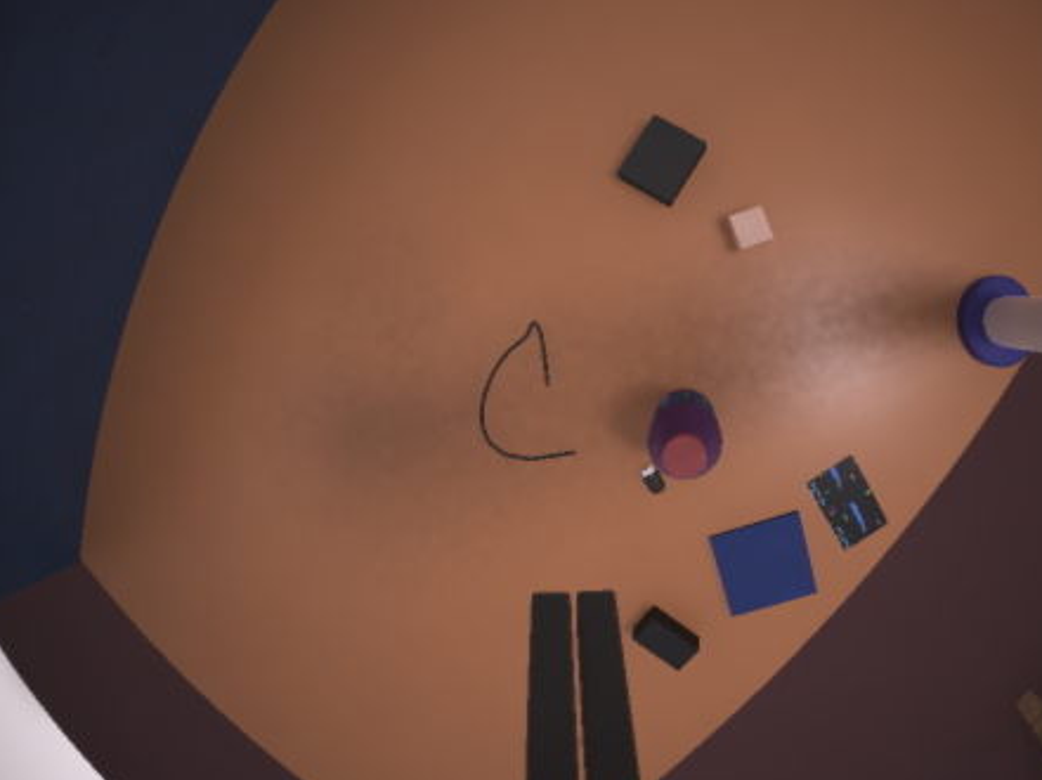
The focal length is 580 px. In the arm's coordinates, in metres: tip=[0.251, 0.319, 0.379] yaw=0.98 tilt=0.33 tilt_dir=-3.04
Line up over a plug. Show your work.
Plug: at (653, 481)
Going straight down, the gripper lands at: (663, 381)
Gap right in the image ≈ -0.008 m
Gap up in the image ≈ -0.093 m
Image right, in the arm's axes = (cos(yaw), sin(yaw)) = (cos(0.98), sin(0.98)) = (0.557, 0.830)
Image up, in the arm's axes = (-sin(yaw), cos(yaw)) = (-0.830, 0.557)
Move = gap right · image right + gap up · image up = -0.008 · (0.557, 0.830) + (-0.093) · (-0.830, 0.557) = (0.073, -0.058) m
New position = tip + move = (0.251, 0.319) + (0.073, -0.058) = (0.324, 0.261) m
Length of the move = √(0.073² + (-0.058)²) = 0.093 m
Lined up to begin with (within 0.02 m)? 0.093 ≥ 0.02, so no
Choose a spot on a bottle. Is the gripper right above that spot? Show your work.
Bottle: at (684, 431)
Going straight down, the gripper lands at: (663, 381)
Gap right in the image ≈ 0.021 m
Gap up in the image ≈ -0.021 m
Image right, in the arm's axes = (cos(yaw), sin(yaw)) = (cos(0.98), sin(0.98)) = (0.557, 0.830)
Image up, in the arm's axes = (-sin(yaw), cos(yaw)) = (-0.830, 0.557)
Move = gap right · image right + gap up · image up = 0.021 · (0.557, 0.830) + (-0.021) · (-0.830, 0.557) = (0.029, 0.006) m
New position = tip + move = (0.251, 0.319) + (0.029, 0.006) = (0.280, 0.325) m
Length of the move = √(0.029² + 0.006²) = 0.030 m
Lined up (within 0.02 m)? 0.030 ≥ 0.02, so no
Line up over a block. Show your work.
Block: at (750, 230)
Going straight down, the gripper lands at: (663, 381)
Gap right in the image ≈ 0.081 m
Gap up in the image ≈ 0.138 m
Image right, in the arm's axes = (cos(yaw), sin(yaw)) = (cos(0.98), sin(0.98)) = (0.557, 0.830)
Image up, in the arm's axes = (-sin(yaw), cos(yaw)) = (-0.830, 0.557)
Move = gap right · image right + gap up · image up = 0.081 · (0.557, 0.830) + 0.138 · (-0.830, 0.557) = (-0.069, 0.144) m
New position = tip + move = (0.251, 0.319) + (-0.069, 0.144) = (0.182, 0.463) m
Length of the move = √((-0.069)² + 0.144²) = 0.160 m
Lined up to begin with (within 0.02 m)? 0.160 ≥ 0.02, so no
